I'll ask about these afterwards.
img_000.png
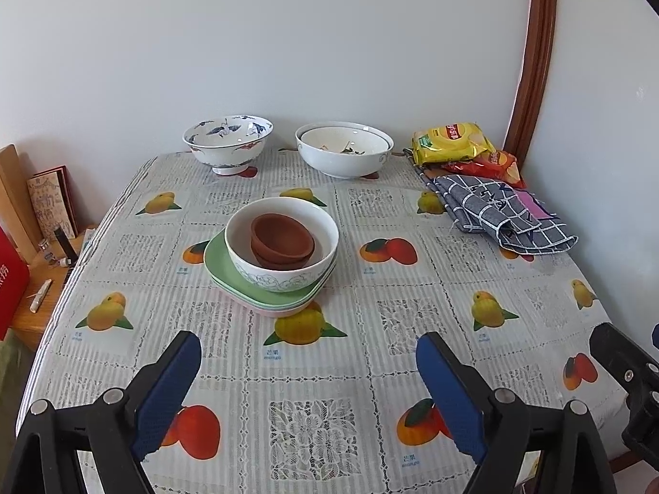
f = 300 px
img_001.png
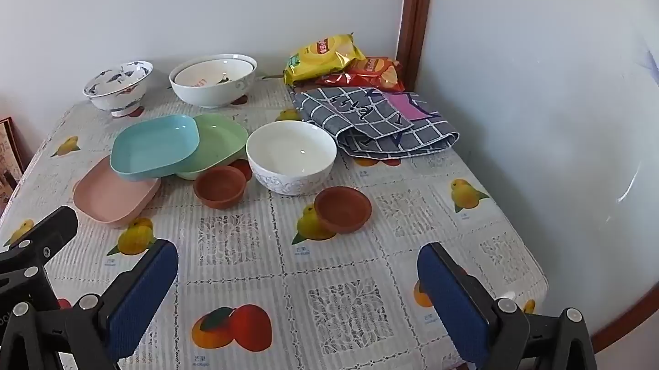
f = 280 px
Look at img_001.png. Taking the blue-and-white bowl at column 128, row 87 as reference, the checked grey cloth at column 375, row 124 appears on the right side in the photo.
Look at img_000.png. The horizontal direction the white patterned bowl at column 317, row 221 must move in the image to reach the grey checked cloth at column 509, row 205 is right.
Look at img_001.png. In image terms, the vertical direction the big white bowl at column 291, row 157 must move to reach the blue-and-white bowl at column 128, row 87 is up.
